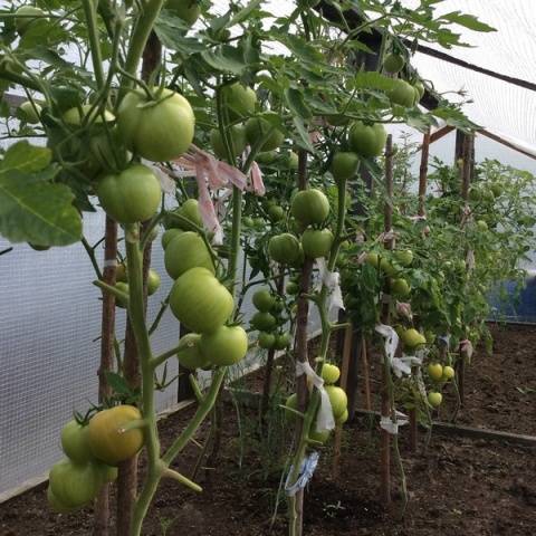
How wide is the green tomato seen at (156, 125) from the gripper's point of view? ~0.08 meters.
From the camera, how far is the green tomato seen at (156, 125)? ~1.06 meters.
